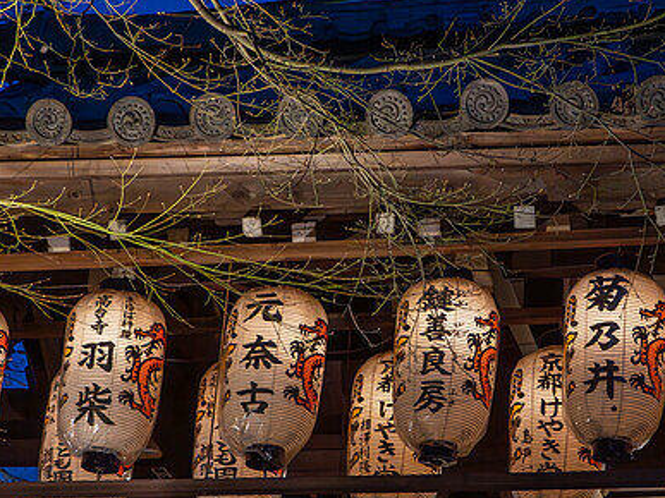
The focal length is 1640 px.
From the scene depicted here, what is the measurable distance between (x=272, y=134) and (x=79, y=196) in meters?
0.95

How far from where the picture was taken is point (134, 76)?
29.8 ft

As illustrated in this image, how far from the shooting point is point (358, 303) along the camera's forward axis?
803 cm

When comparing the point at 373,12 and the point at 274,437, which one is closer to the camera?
the point at 274,437

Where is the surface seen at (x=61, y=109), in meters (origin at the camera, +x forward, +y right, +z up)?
(6.68, -1.07, 0.55)

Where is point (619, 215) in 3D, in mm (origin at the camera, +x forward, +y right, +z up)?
(6494, 1143, 135)

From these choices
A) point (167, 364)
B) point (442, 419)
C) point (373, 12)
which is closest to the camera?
point (442, 419)

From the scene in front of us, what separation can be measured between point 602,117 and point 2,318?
8.87 ft

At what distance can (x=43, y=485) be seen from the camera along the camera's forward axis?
6510 mm

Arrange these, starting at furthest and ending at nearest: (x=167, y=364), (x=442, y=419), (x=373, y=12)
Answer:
(x=373, y=12) → (x=167, y=364) → (x=442, y=419)

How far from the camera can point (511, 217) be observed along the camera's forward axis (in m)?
6.56

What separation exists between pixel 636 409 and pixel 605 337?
31 centimetres

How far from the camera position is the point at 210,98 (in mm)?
6513

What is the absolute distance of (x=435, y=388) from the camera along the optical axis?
6.23m

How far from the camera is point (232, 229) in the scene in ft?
23.3

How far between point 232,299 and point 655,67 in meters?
2.21

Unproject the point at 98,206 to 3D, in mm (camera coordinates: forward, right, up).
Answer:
(6898, -957, 169)

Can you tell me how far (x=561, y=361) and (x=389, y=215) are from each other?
3.45 ft

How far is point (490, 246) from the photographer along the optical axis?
21.3ft

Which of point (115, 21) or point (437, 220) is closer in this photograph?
point (437, 220)

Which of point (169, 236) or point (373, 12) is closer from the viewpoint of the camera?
point (169, 236)

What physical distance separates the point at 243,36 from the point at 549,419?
2.31 meters

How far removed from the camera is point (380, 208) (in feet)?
21.4
